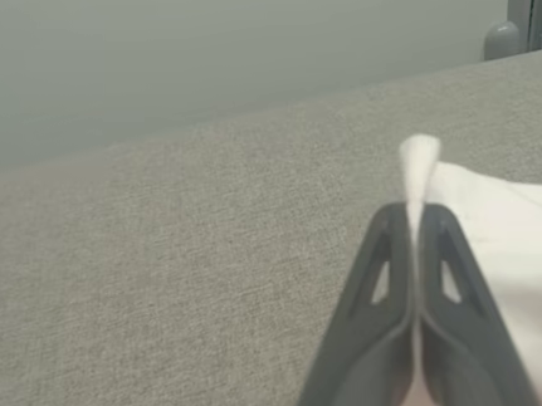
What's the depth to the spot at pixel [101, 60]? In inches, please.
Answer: 21.9 in.
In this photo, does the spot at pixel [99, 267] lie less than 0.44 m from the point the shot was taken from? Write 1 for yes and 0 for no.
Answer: 1
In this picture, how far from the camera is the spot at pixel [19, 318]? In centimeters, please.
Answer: 23.5 cm.
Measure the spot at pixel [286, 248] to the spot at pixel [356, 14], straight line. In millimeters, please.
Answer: 390 mm.
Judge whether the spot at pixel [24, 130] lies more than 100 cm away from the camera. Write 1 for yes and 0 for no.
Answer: 0
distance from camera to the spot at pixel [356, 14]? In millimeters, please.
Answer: 562 mm.
